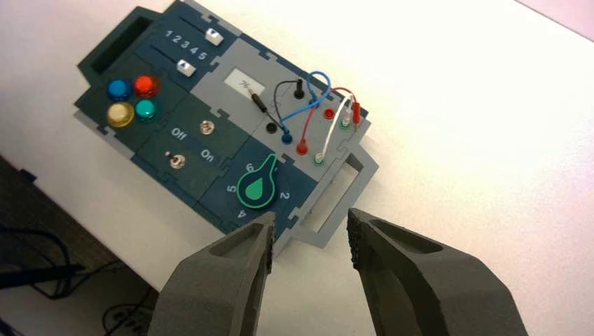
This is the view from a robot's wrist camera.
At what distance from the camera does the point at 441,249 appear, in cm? 9.0 centimeters
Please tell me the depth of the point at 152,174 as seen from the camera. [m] 0.351 meters
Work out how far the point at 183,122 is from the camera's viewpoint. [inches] 14.4 inches
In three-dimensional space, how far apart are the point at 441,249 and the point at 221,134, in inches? 12.2 inches
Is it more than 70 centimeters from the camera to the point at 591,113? No
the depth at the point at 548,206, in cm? 42.2 centimeters
